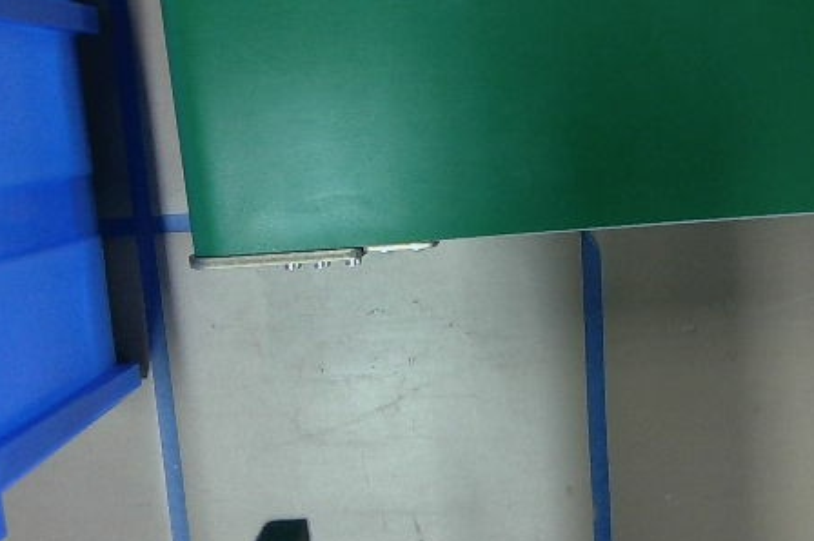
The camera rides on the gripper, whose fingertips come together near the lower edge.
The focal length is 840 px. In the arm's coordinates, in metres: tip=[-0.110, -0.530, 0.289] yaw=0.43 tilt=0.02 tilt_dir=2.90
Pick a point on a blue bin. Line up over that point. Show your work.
Blue bin: pixel (22, 367)
Where the gripper would land: (546, 284)
Offset right in the image ≈ -0.235 m
Offset up in the image ≈ -0.019 m
Image right, in the arm's axes = (cos(yaw), sin(yaw)) = (cos(0.43), sin(0.43)) = (0.909, 0.417)
Image up, in the arm's axes = (-sin(yaw), cos(yaw)) = (-0.417, 0.909)
Move = offset right · image right + offset up · image up = -0.235 · (0.909, 0.417) + (-0.019) · (-0.417, 0.909) = (-0.206, -0.115) m
Target = tip + move = (-0.110, -0.530) + (-0.206, -0.115) = (-0.316, -0.645) m
Length of the move = √((-0.206)² + (-0.115)²) = 0.236 m
Lined up already (within 0.02 m)? 0.236 ≥ 0.02, so no
